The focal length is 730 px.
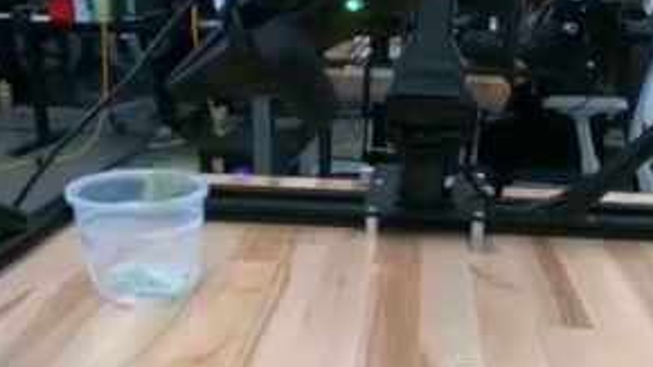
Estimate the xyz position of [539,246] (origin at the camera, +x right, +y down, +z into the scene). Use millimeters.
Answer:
(216, 64, 721)

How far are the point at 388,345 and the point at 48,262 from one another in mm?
326

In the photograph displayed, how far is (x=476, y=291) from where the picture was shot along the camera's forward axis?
610 millimetres

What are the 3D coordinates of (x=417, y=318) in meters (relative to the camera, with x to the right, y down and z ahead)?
(0.072, 0.106, 0.559)

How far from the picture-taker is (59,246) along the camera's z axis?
27.53 inches

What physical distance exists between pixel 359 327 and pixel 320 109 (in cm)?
17.7

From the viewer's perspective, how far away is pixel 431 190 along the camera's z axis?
0.762m

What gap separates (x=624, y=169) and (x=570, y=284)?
0.641 ft

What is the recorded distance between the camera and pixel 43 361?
48.8cm

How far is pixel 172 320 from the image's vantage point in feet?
1.809

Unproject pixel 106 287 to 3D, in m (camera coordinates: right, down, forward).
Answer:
(-0.170, 0.082, 0.579)

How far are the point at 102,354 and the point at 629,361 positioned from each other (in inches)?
14.47

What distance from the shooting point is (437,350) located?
50.9cm

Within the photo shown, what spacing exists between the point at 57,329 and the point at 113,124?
12.301ft

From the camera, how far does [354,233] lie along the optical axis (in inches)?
29.61

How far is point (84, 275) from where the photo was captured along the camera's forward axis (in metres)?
0.633

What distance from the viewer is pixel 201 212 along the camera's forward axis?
585 mm
